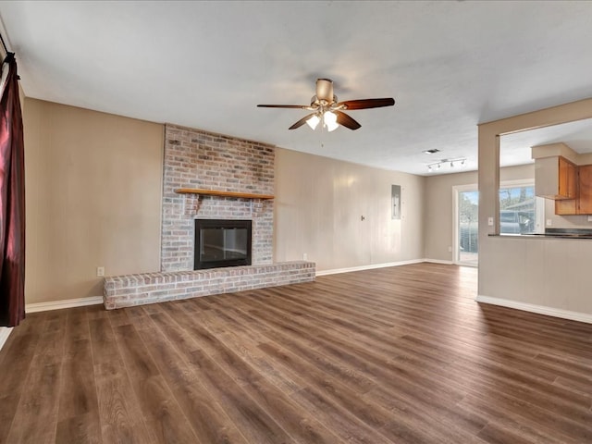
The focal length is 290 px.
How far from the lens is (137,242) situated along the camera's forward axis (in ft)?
13.6

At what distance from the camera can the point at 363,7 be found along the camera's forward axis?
195 cm

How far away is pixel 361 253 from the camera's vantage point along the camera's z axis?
7031mm

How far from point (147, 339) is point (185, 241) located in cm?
205

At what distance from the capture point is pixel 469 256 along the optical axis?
7.81 metres

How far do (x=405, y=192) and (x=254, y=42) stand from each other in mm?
6761

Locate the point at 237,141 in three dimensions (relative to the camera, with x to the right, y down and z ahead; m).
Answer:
(-1.02, -1.38, 5.07)

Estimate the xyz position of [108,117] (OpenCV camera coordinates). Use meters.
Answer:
(-2.53, -1.41, 3.96)

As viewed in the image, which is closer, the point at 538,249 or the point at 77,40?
the point at 77,40

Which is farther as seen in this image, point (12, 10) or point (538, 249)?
point (538, 249)

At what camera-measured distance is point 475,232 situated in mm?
7820

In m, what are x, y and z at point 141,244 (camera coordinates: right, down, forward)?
(-2.20, 0.32, 4.17)

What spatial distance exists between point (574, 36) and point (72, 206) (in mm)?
5304

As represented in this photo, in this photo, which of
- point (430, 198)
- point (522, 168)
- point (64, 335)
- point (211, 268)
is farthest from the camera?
point (430, 198)

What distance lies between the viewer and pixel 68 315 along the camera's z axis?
329cm

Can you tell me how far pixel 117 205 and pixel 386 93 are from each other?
372cm

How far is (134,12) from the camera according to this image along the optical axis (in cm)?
204

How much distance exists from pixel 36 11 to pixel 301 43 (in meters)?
1.89

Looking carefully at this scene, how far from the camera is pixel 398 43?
2.33m

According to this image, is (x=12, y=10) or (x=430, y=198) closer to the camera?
(x=12, y=10)

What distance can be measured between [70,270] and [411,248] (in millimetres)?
7686

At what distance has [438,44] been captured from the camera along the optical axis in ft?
7.73

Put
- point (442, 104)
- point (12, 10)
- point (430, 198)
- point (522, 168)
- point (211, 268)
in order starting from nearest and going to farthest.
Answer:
point (12, 10) → point (442, 104) → point (211, 268) → point (522, 168) → point (430, 198)
